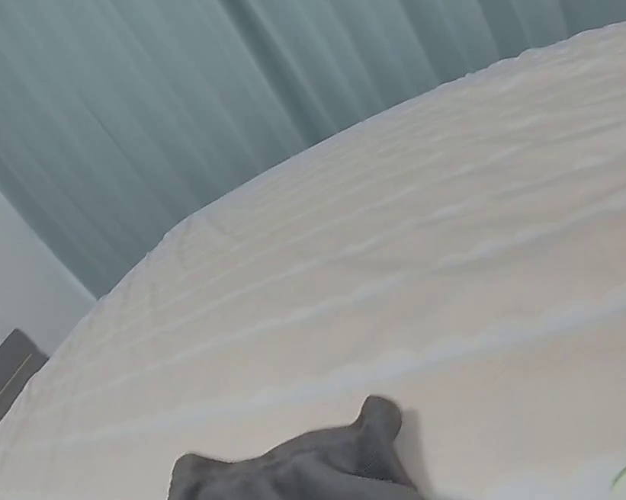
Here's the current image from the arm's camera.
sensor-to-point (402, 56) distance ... 1172 mm
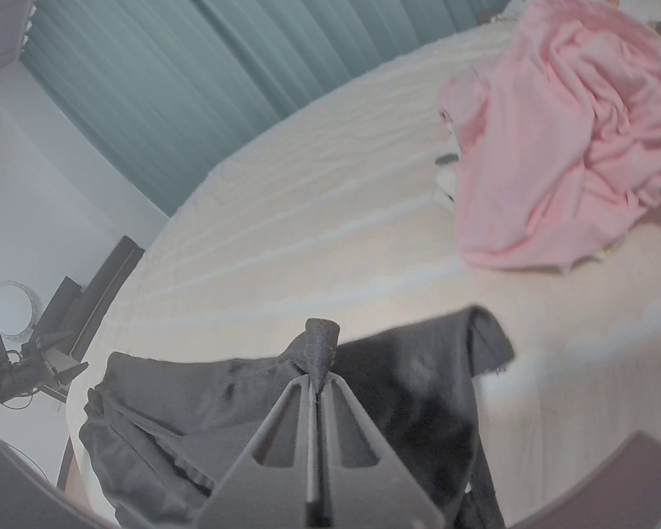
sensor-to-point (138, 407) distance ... 211 mm
